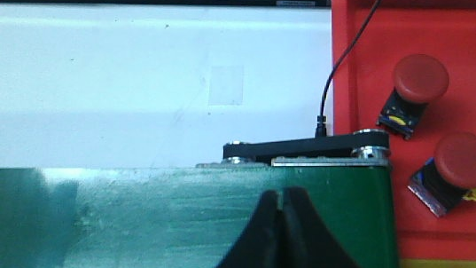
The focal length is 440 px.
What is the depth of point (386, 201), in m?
0.272
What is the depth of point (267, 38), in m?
0.412
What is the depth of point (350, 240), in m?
0.262
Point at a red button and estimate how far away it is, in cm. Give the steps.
Location: (420, 74)
Edge pixels: (394, 78), (448, 78)
Apparent size = 448 − 394 = 54 px
Real size ≈ 3.7 cm
Distance from the camera = focal length × real size / apparent size = 440 × 3.7 / 54 = 30.1 cm
